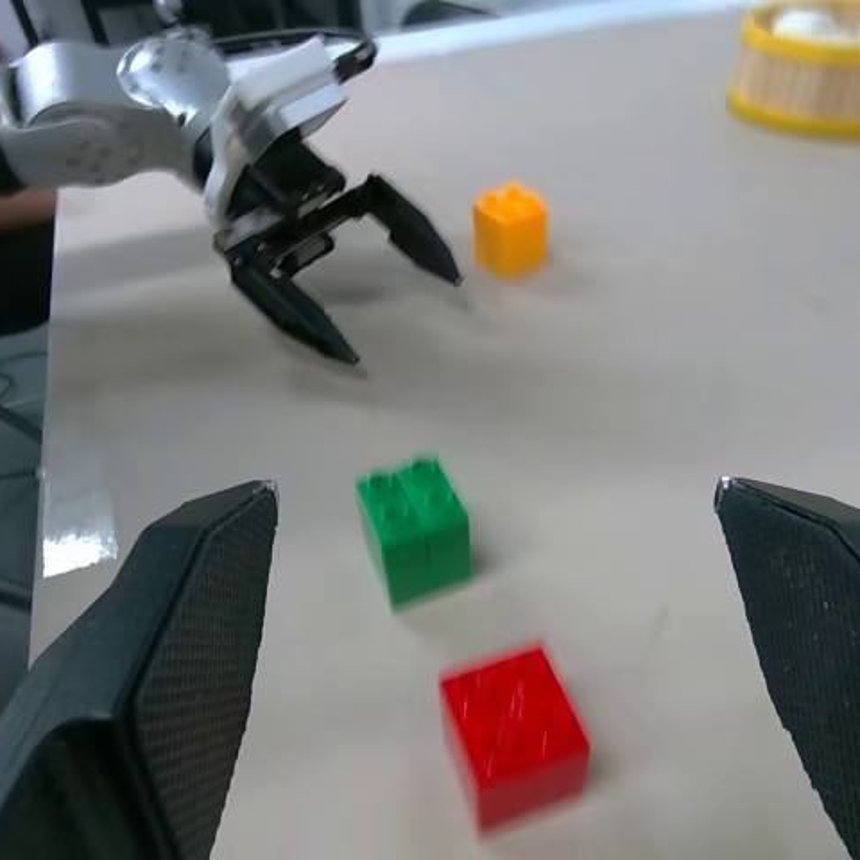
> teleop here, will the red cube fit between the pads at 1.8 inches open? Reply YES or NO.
YES.
